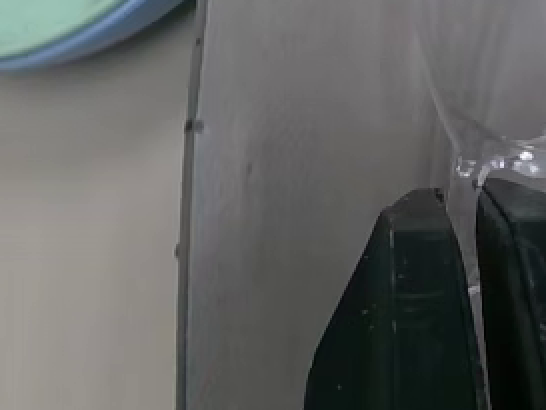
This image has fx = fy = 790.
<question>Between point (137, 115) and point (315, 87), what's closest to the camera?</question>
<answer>It looks like point (315, 87) is nearer.</answer>
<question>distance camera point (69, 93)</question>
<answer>That's 22.4 cm.</answer>
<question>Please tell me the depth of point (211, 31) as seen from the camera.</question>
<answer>Its depth is about 11.2 cm.</answer>
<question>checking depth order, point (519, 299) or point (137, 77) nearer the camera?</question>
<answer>It looks like point (519, 299) is nearer.</answer>
